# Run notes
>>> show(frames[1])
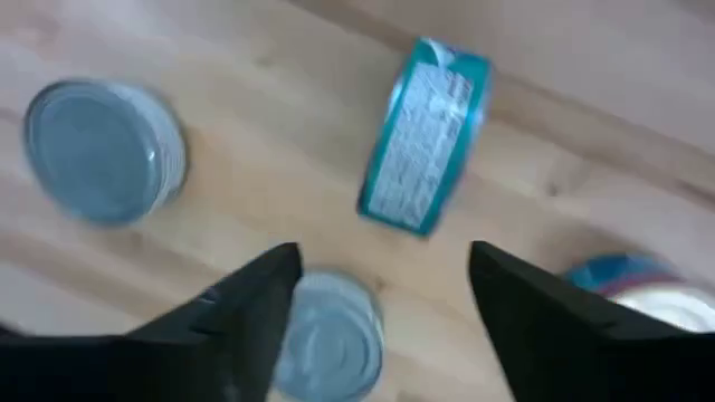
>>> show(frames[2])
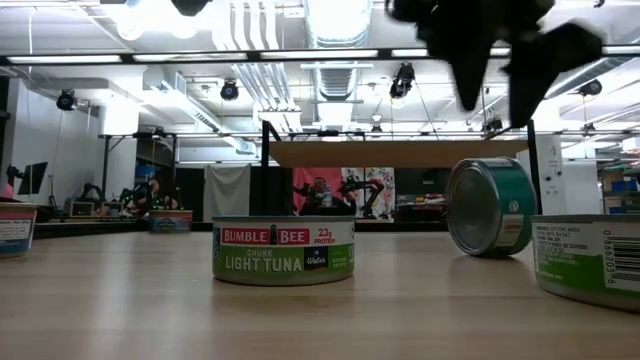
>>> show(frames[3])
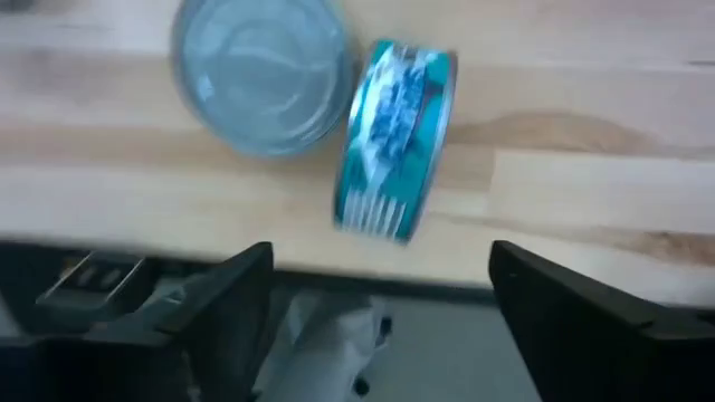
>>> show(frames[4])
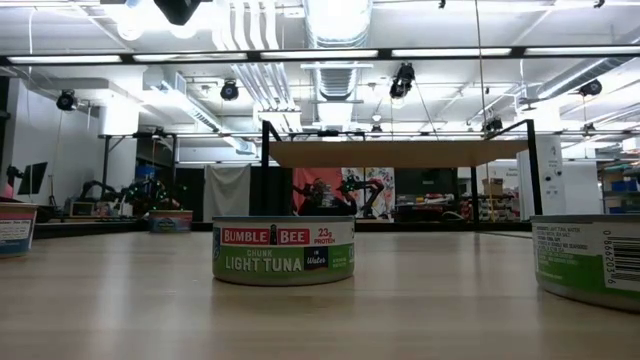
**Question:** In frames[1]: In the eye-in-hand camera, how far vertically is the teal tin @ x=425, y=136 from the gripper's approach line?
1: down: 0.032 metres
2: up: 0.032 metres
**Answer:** 2

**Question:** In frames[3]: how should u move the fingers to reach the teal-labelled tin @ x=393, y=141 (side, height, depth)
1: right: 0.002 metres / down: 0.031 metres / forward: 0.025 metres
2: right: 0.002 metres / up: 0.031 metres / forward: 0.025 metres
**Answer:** 2

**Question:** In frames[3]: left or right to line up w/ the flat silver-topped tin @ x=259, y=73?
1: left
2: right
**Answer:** 1

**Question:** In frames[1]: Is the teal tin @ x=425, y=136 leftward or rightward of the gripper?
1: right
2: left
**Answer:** 1

